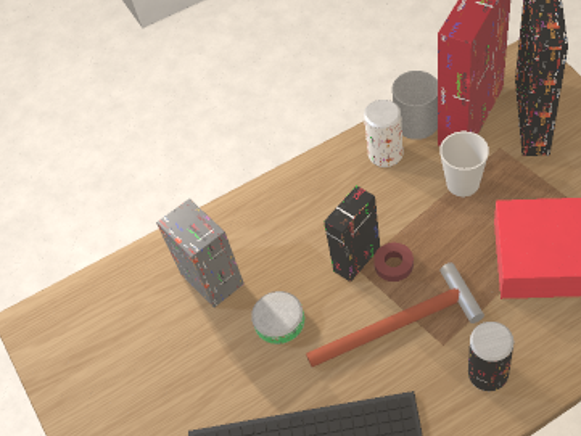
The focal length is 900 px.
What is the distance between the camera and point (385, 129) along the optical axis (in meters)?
1.582

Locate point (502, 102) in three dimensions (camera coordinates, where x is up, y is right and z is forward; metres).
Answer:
(0.228, 0.416, 1.727)

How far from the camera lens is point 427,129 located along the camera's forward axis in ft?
5.526

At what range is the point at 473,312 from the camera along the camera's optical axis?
57.22 inches

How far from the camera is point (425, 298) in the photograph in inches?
59.48

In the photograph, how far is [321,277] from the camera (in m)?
1.563

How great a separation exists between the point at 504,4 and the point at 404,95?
0.278 m

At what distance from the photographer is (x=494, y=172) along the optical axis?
5.366ft

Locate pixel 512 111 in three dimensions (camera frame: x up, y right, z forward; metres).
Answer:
(0.207, 0.431, 1.711)

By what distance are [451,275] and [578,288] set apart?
8.40 inches

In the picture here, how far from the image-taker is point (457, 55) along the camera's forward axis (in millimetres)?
1464

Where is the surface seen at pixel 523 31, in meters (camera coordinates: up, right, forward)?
(0.336, 0.419, 1.583)

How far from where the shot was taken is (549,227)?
1.473m

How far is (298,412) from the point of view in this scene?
141.6 cm
